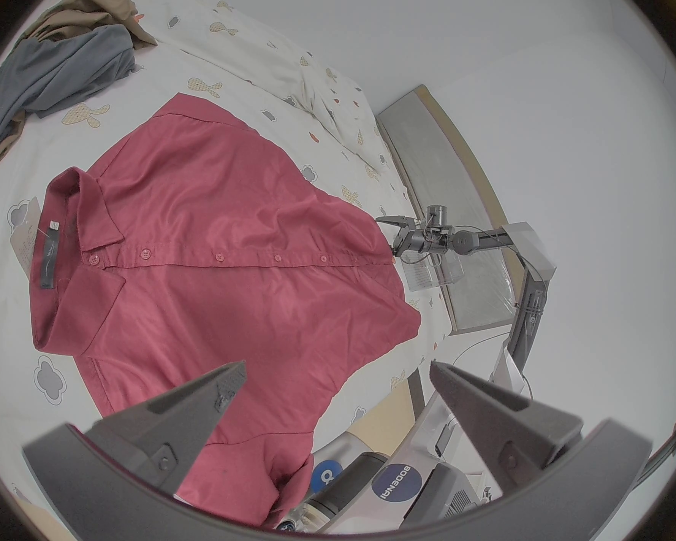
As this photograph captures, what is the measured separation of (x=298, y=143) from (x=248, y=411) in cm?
53.6

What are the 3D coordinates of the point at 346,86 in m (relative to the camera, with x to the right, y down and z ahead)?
(0.046, -0.920, 0.761)

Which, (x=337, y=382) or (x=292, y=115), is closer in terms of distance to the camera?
(x=337, y=382)

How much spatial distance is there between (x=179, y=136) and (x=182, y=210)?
0.323ft

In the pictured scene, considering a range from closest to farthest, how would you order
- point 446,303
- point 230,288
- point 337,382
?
point 230,288
point 337,382
point 446,303

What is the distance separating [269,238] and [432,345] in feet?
2.159

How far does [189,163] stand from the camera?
201mm

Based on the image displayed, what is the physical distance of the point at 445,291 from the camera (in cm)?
89.1

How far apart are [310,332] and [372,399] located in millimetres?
218

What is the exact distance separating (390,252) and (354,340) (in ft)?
0.918

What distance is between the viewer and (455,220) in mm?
897

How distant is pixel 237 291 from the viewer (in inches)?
9.15

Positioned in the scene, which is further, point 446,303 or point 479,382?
point 446,303

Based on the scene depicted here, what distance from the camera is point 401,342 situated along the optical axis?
0.474 m

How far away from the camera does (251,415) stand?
17.7 centimetres

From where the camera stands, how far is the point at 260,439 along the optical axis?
16.6 cm

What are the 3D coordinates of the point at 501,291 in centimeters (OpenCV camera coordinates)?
(72.9, 9.6, 72.5)

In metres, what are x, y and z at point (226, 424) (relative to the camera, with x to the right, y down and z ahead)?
(-0.116, 0.162, 0.156)

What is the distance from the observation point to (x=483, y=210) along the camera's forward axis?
788 millimetres

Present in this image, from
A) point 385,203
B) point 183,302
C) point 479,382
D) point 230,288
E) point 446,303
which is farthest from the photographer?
point 446,303

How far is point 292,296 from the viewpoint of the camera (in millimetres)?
293

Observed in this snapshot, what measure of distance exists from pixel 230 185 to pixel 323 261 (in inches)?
7.86

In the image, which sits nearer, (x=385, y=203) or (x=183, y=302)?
(x=183, y=302)
